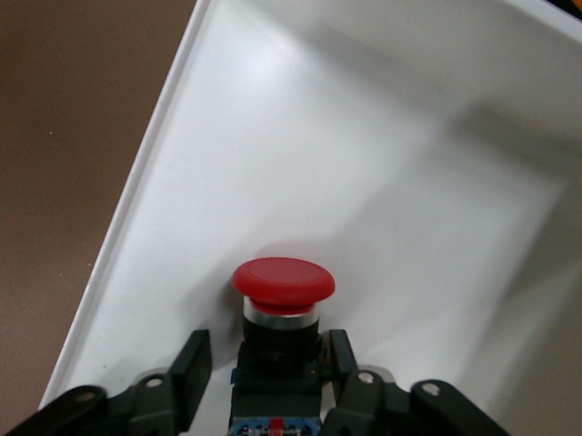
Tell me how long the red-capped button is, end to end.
approximately 0.037 meters
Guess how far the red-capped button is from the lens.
approximately 0.124 meters
